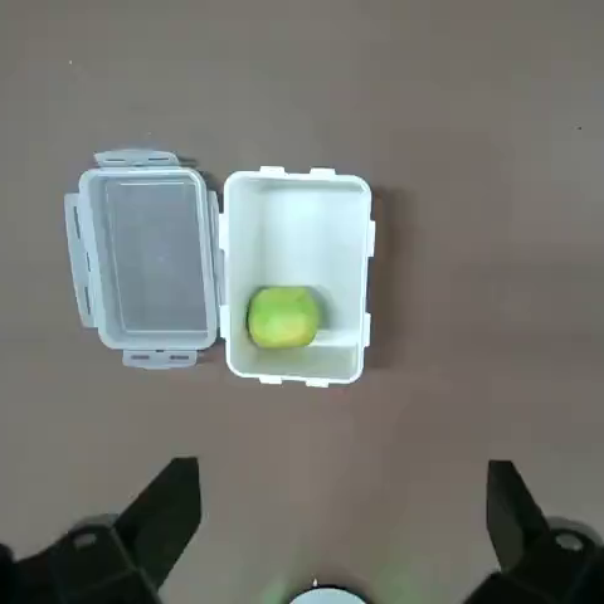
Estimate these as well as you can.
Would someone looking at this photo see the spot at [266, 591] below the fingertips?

yes

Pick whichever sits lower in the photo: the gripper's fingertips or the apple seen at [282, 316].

the gripper's fingertips

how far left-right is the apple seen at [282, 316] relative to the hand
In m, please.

left 0.097 m

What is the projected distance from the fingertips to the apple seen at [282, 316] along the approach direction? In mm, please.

around 382 mm

